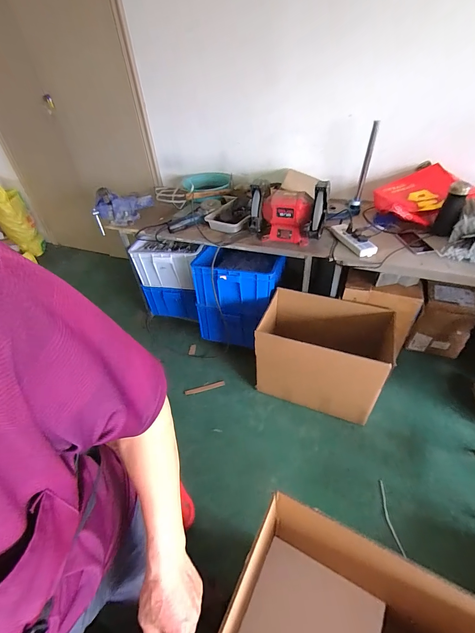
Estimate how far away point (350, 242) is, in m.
1.133
